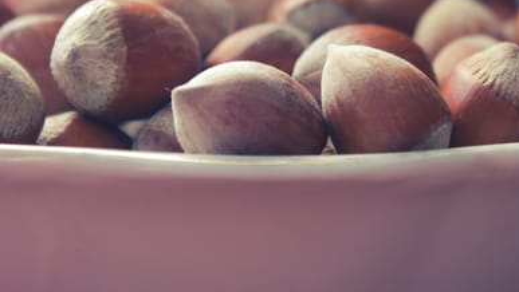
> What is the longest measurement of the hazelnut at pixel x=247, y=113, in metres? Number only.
0.021
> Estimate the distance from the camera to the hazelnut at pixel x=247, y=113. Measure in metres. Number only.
0.206
